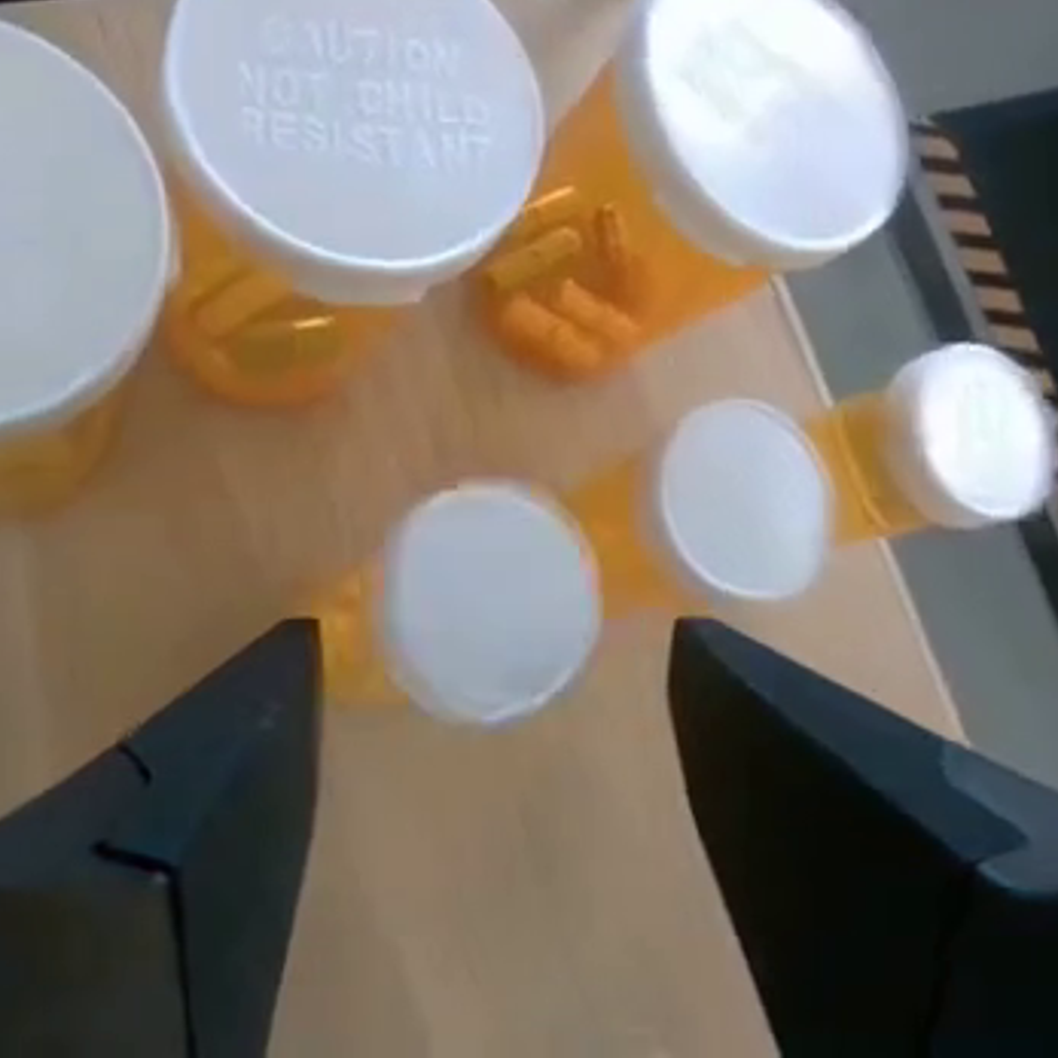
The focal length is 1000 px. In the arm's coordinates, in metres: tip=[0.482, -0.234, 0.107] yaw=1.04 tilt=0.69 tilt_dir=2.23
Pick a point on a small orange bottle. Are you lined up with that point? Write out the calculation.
Small orange bottle: pixel (489, 596)
Where the gripper would land if lowered vertically: (526, 687)
Error right in the picture ≈ -0.006 m
Error up in the picture ≈ 0.009 m
Picture right, in the arm's axes = (cos(yaw), sin(yaw)) = (cos(1.04), sin(1.04)) = (0.506, 0.862)
Picture up, in the arm's axes = (-sin(yaw), cos(yaw)) = (-0.862, 0.506)
Move = error right · picture right + error up · picture up = -0.006 · (0.506, 0.862) + 0.009 · (-0.862, 0.506) = (-0.011, -0.001) m
New position = tip + move = (0.482, -0.234) + (-0.011, -0.001) = (0.471, -0.235) m
Distance to move = √((-0.011)² + (-0.001)²) = 0.011 m
Lined up (within 0.02 m)? 0.011 < 0.02, so yes
